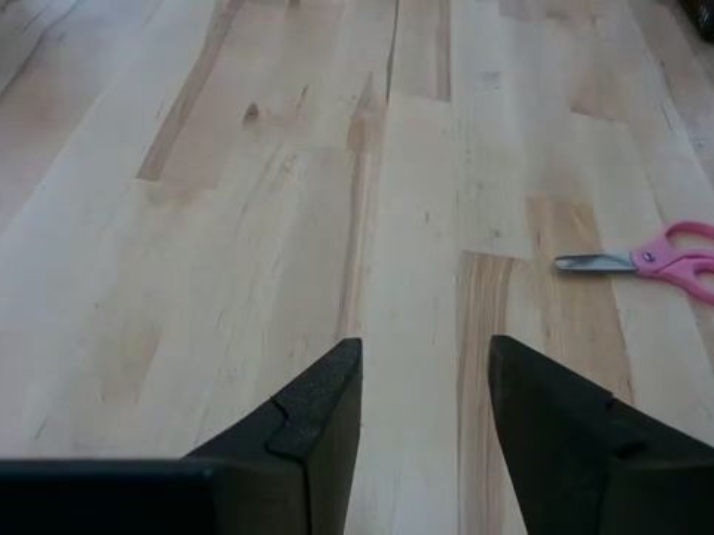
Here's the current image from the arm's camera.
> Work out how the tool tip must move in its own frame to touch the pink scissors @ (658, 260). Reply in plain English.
The TCP reaches the pink scissors @ (658, 260) after a tool-frame translation of 14.0 centimetres right, 2.9 centimetres down and 15.4 centimetres forward.
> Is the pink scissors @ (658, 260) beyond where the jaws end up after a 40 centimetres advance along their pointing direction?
No
